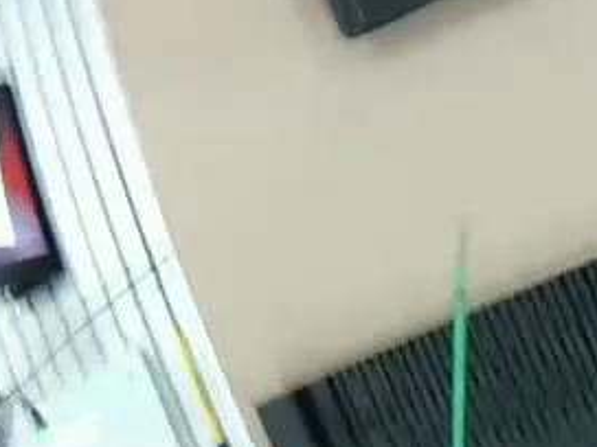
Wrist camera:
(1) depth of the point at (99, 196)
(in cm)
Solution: 78.6
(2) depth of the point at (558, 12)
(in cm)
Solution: 53.5
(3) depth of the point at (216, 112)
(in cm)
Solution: 60.7
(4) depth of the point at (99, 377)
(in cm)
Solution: 76.3
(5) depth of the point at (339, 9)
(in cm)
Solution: 55.5
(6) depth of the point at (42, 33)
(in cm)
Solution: 83.3
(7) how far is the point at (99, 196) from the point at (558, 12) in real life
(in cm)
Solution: 47.4
